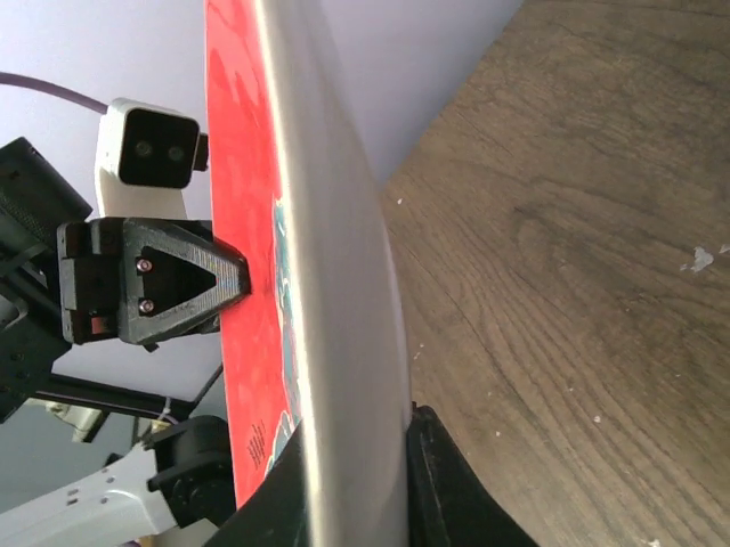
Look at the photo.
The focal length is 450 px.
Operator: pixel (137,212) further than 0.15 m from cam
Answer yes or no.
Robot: yes
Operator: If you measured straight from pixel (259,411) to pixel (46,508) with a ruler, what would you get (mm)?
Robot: 308 mm
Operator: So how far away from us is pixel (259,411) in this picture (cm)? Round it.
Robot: 19 cm
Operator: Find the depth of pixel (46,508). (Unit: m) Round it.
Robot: 0.36 m
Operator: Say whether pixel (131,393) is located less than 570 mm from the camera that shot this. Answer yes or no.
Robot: no
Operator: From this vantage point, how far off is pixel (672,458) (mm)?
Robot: 242 mm
